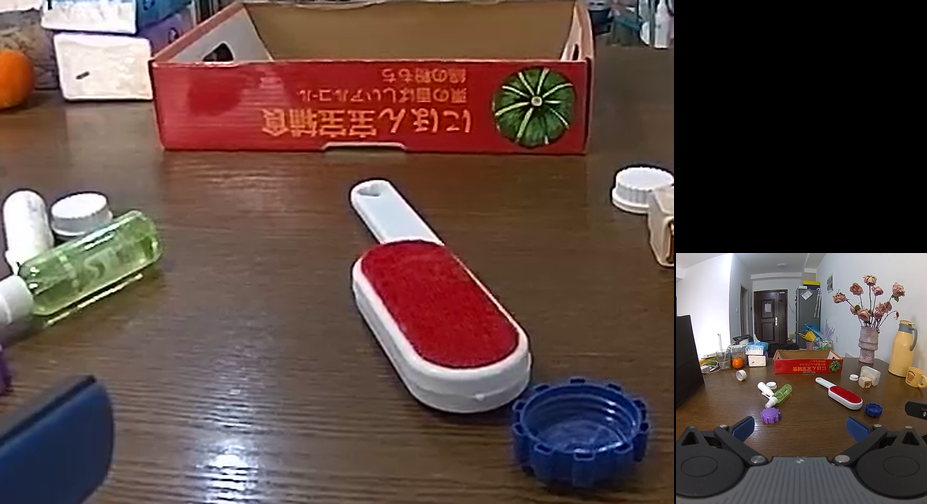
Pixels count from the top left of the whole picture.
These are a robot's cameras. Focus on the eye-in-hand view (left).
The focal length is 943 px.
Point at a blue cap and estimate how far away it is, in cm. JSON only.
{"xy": [575, 431], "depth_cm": 36.3}
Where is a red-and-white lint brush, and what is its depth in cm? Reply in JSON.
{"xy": [435, 302], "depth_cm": 43.3}
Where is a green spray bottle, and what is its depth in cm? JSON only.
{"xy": [78, 262], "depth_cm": 48.7}
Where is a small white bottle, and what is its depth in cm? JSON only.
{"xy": [26, 224], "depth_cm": 53.5}
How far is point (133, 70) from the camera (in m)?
0.838
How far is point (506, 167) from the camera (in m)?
0.657
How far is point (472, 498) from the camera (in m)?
0.347
